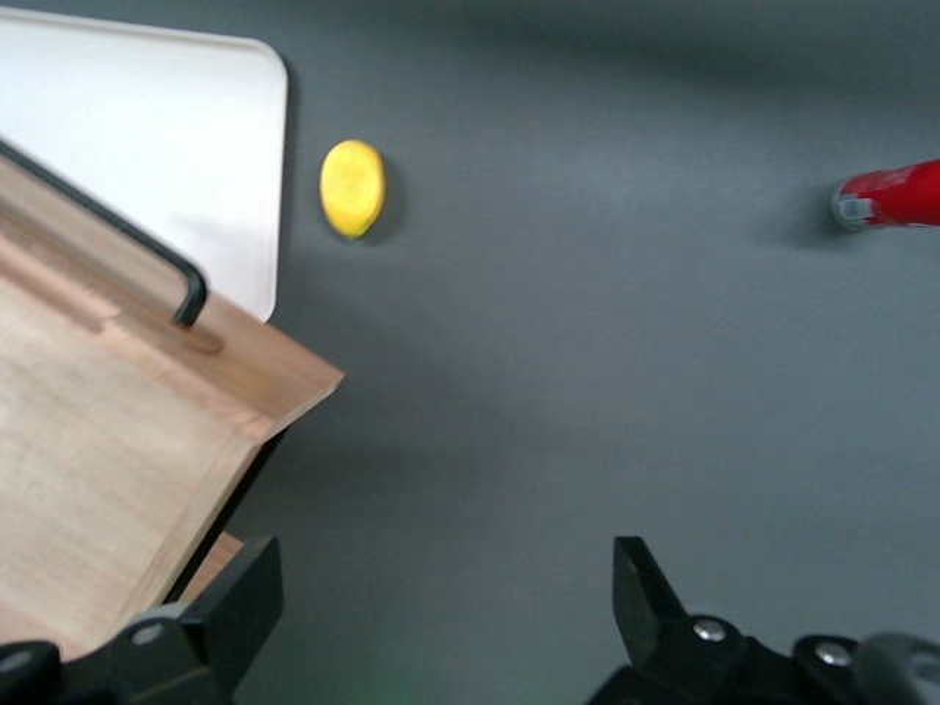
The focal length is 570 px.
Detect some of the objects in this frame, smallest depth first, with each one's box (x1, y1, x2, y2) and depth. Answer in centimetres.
- wooden box: [0, 148, 341, 658]; 31.4 cm
- red can: [831, 160, 940, 231]; 44.2 cm
- yellow lemon: [320, 140, 385, 238]; 50.3 cm
- white tray: [0, 7, 286, 320]; 53.1 cm

